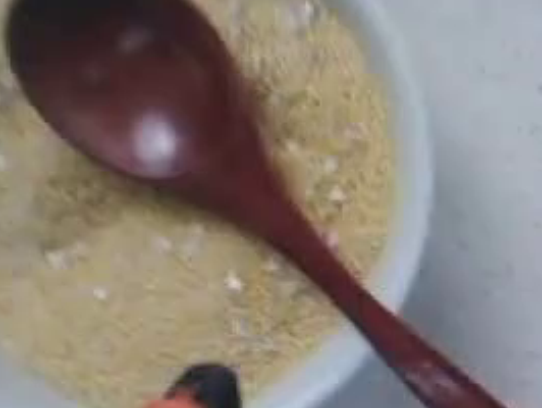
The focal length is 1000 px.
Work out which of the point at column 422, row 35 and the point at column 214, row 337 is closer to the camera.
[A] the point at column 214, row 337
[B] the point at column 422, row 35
A
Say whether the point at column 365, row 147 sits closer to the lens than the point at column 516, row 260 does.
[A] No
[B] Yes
B
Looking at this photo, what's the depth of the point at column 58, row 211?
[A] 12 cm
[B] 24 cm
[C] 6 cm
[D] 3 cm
B
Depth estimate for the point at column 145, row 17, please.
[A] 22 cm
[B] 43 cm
A
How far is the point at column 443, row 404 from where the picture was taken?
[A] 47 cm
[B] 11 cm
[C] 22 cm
C
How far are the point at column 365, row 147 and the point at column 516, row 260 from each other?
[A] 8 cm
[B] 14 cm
A
